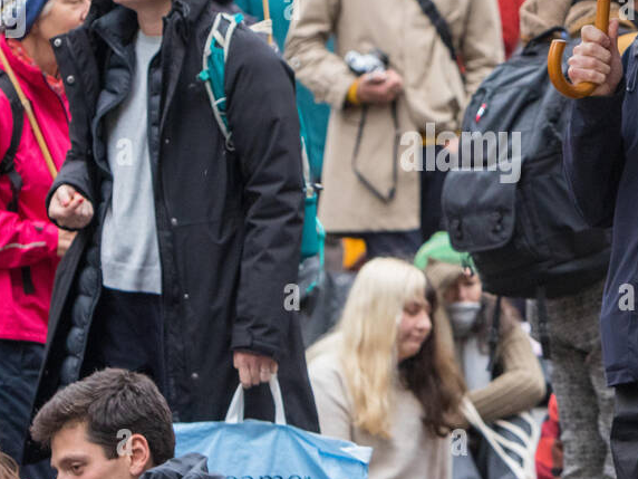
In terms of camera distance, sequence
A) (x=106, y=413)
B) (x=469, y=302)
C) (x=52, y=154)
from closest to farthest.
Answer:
(x=106, y=413), (x=52, y=154), (x=469, y=302)

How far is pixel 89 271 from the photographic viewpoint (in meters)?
12.6

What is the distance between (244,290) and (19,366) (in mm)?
1804

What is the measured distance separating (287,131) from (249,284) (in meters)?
0.45

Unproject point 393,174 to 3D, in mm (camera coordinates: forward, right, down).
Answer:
(18873, 306, -267)

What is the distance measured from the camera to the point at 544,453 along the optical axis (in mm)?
15880

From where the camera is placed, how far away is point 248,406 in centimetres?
1251

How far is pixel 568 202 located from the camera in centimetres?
1302

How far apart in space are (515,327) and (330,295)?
1.51 meters

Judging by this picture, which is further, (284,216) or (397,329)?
(397,329)

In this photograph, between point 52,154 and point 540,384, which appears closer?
point 52,154

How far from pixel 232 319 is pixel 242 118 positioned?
542mm

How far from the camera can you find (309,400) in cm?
1281

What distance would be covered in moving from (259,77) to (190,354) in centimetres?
77

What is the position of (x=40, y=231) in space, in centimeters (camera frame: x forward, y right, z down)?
(1369, -83, -2)

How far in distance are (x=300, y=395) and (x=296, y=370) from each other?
0.24 ft

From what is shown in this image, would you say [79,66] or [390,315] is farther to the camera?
[390,315]

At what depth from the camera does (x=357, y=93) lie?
1859 centimetres

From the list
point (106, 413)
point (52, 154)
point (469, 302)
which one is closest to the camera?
point (106, 413)

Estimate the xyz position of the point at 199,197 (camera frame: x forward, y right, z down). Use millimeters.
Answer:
(12398, -324, -115)

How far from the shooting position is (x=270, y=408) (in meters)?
12.5

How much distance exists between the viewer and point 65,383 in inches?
496

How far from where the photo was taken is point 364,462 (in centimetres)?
1273
